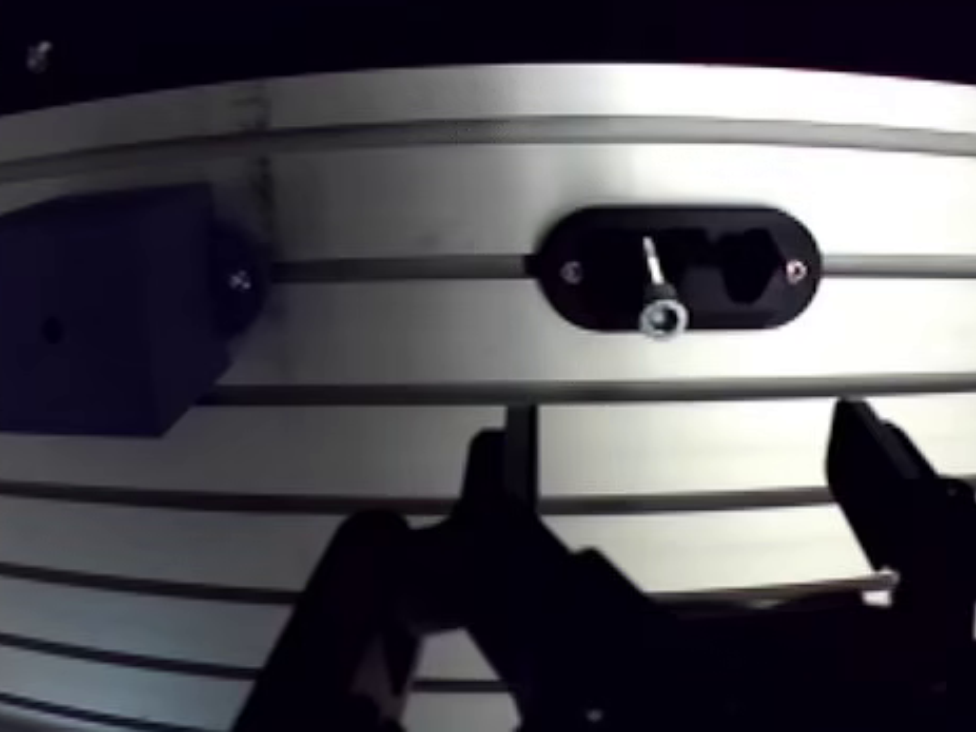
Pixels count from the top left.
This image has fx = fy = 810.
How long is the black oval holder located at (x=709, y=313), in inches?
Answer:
4.3 in.
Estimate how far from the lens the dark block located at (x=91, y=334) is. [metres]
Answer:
0.232 m.
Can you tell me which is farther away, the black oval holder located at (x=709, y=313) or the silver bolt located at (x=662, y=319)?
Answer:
The black oval holder.
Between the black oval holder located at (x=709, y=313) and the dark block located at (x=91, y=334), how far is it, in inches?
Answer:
8.4 in.
